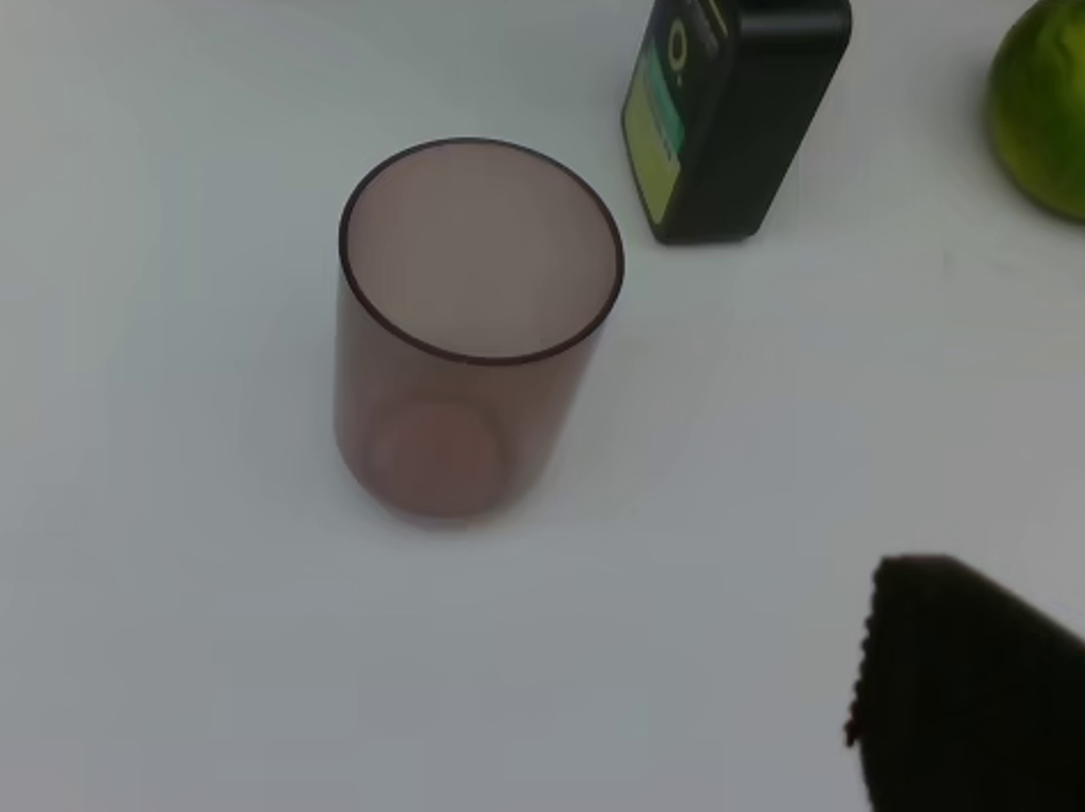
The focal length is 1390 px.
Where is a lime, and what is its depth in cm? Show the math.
Pixel: (1040, 67)
Edge pixels: (1038, 3), (1038, 200)
Size in the image = 200 - 3 = 197 px
Actual size ~ 7.0 cm
Distance = focal length * actual size / size in the image = 1390 * 7.0 / 197 = 49.4 cm
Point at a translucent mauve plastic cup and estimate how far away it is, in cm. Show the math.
Pixel: (481, 252)
Edge pixels: (473, 514), (483, 141)
Size in the image = sqrt((483 - 473)**2 + (514 - 141)**2) = 373 px
Actual size ~ 10.6 cm
Distance = focal length * actual size / size in the image = 1390 * 10.6 / 373 = 39.5 cm
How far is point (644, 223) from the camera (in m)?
0.485
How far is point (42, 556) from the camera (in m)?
0.389
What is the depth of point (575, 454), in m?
0.422
